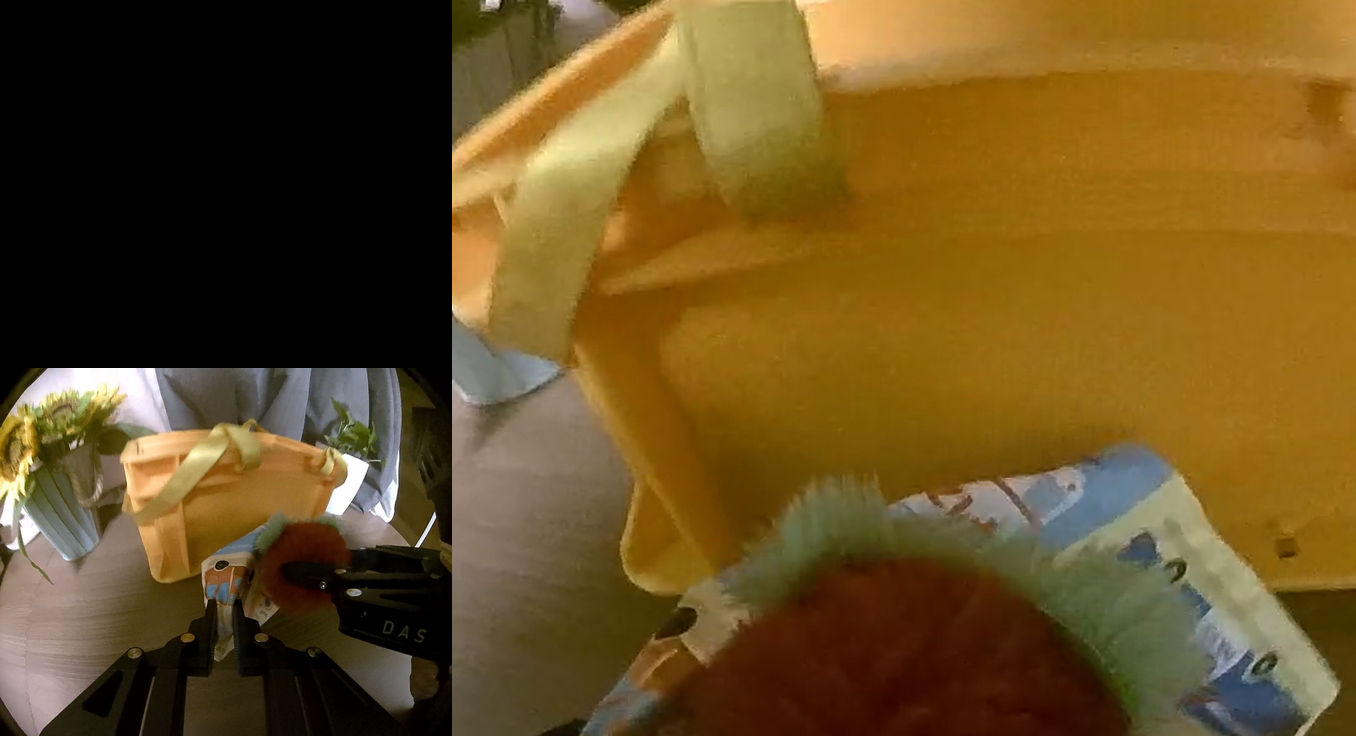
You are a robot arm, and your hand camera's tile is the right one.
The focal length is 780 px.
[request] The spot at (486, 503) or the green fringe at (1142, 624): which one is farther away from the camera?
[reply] The spot at (486, 503) is further away.
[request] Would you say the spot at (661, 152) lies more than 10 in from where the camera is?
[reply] No
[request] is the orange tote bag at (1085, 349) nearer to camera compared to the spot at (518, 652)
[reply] Yes
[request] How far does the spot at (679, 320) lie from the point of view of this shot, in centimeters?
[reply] Around 15.9 cm.
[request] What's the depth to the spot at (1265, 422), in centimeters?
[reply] It's roughly 15.7 cm from the lens.
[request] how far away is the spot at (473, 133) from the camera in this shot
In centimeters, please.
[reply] Maybe 17.0 cm.
